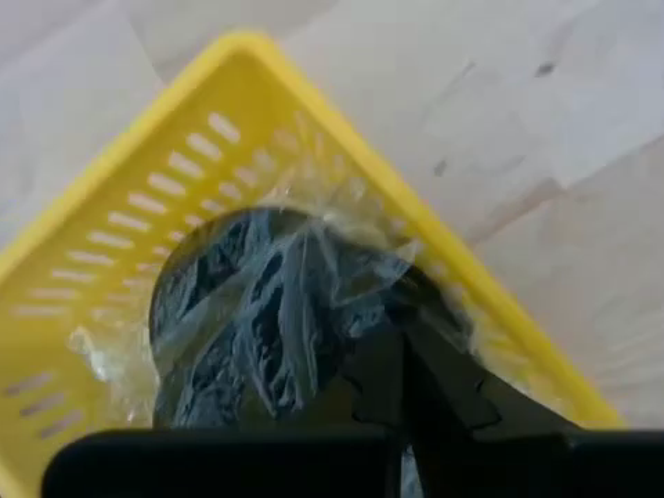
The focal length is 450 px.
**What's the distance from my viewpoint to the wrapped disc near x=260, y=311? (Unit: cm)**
12.3 centimeters.

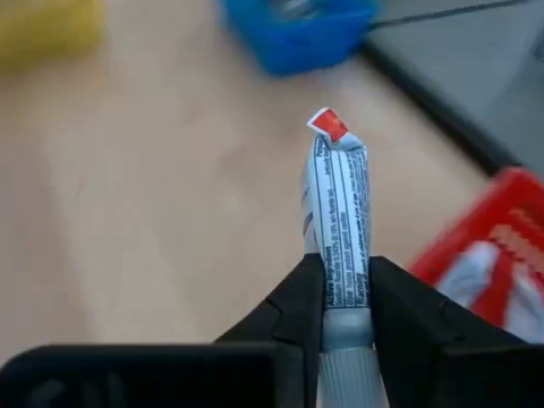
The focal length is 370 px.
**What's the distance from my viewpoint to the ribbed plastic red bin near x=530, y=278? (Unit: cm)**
22.3 centimeters.

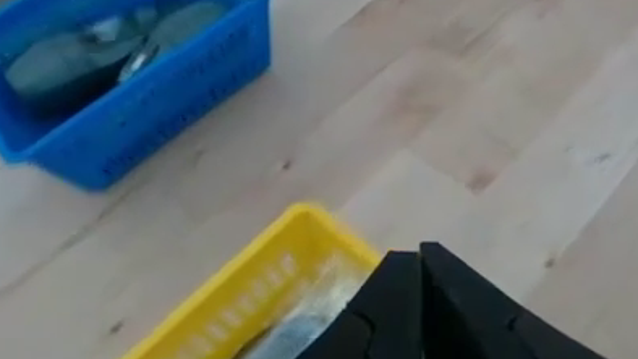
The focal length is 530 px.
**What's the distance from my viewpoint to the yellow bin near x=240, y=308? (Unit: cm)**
20.7 centimeters.

